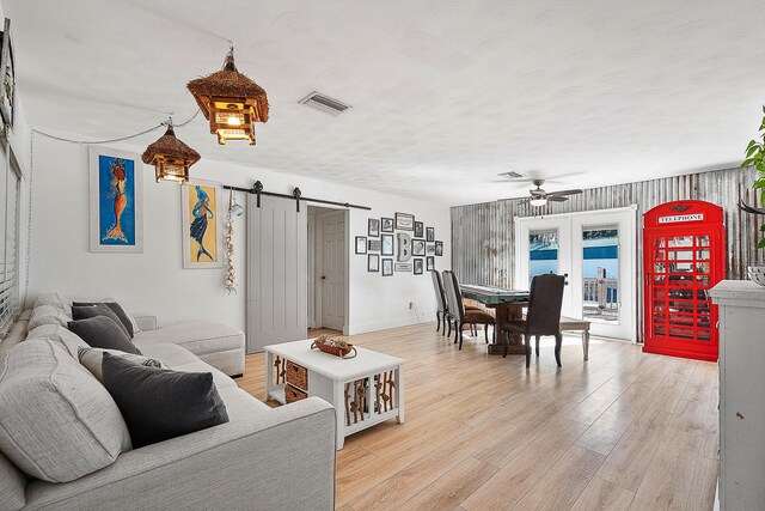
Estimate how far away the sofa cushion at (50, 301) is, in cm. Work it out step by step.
Edge pixels: (33, 304), (71, 311)
Physical span ≈ 30.7 cm
Span in pixels = √((71 - 33)² + (311 - 304)²) = 39 px
Focal length ≈ 360 px
Depth = focal length × physical span / span in pixels = 360 × 30.7 / 39 = 283.4 cm
